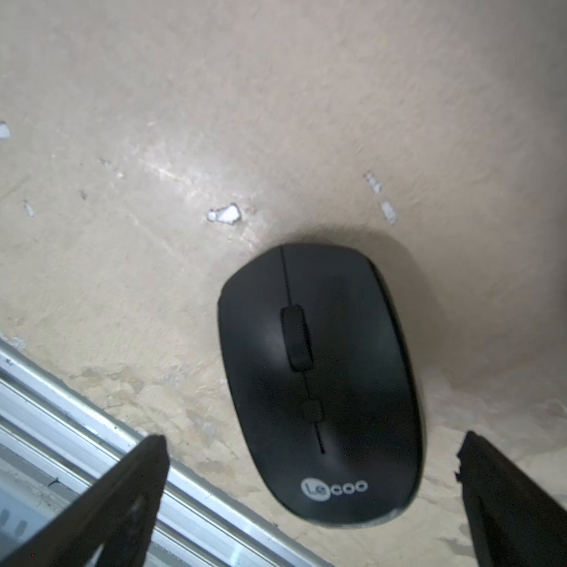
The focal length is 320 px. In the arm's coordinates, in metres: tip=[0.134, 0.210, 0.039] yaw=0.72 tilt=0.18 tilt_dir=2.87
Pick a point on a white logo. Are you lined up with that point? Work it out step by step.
White logo: pixel (317, 489)
Spot straight below the gripper: (315, 461)
Error right in the image ≈ 0.001 m
Error up in the image ≈ -0.010 m
Image right, in the arm's axes = (cos(yaw), sin(yaw)) = (cos(0.72), sin(0.72)) = (0.752, 0.659)
Image up, in the arm's axes = (-sin(yaw), cos(yaw)) = (-0.659, 0.752)
Move = error right * image right + error up * image up = 0.001 * (0.752, 0.659) + (-0.010) * (-0.659, 0.752) = (0.007, -0.007) m
Target = tip + move = (0.134, 0.210) + (0.007, -0.007) = (0.141, 0.203) m
Distance to move = sqrt(0.007^2 + (-0.007)^2) = 0.010 m
Lined up (within 0.02 m)? 0.010 < 0.02, so yes
